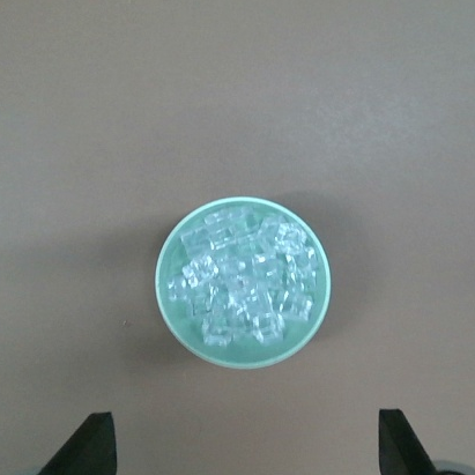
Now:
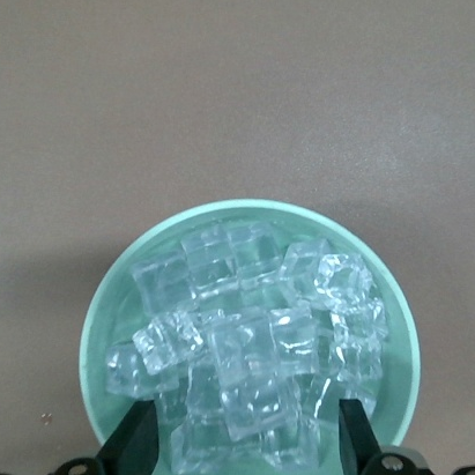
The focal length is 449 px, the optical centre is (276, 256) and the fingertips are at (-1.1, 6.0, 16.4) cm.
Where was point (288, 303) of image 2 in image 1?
[263, 250]
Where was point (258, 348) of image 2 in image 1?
[247, 273]
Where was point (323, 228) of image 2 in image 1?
[279, 210]
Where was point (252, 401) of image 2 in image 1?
[246, 303]
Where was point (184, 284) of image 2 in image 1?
[207, 241]
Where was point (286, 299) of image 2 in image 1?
[262, 248]
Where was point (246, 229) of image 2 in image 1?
[239, 211]
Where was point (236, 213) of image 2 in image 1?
[233, 203]
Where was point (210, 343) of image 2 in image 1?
[222, 272]
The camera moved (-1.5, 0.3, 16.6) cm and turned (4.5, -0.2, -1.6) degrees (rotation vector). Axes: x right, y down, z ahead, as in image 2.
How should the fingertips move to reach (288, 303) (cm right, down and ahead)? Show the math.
Match in image 1: (263, 250)
Lens distortion: small
Without the rotation = (263, 250) rotated by (-4.5, 0.2, 1.6) degrees = (264, 285)
Parallax in x = 264 − 288 = -24 px
Pixels from centre = 264 − 276 = -12 px
Depth = (focal length × move right − pixels from centre × move ahead) / parallax = (449 × (-1.5) − (-12) × 16.6) / (-24) = (-673.5 − (-199.2)) / (-24) = -474.3 / (-24) = 19.8 cm
Right of the camera = (x − centre x) × depth / focal length = (288 − 276) × 19.8 / 449 = 0.5 cm
Down from the camera = (y − centre y) × depth / focal length = (303 − 256) × 19.8 / 449 = 2.1 cm
Offset = (right, down, depth) − fingertips = (0.5, 2.1, 19.8) − (-1.1, 6.0, 16.4) = (1.6, -3.9, 3.4) cm
Between the fingers? no
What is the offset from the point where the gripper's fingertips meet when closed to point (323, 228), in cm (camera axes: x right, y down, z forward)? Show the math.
Match in image 1: (279, 210)
Lens distortion: small
Without the rotation = (279, 210) rotated by (-4.5, 0.2, 1.6) degrees = (281, 246)
Parallax in x = 281 − 323 = -42 px
Pixels from centre = 281 − 276 = 5 px
Depth = (focal length × move right − pixels from centre × move ahead) / parallax = (449 × (-1.5) − 5 × 16.6) / (-42) = (-673.5 − 83) / (-42) = -756.5 / (-42) = 18.0 cm
Right of the camera = (x − centre x) × depth / focal length = (323 − 276) × 18.0 / 449 = 1.9 cm
Down from the camera = (y − centre y) × depth / focal length = (228 − 256) × 18.0 / 449 = -1.1 cm
Offset = (right, down, depth) − fingertips = (1.9, -1.1, 18.0) − (-1.1, 6.0, 16.4) = (3.0, -7.1, 1.6) cm
Between the fingers? no
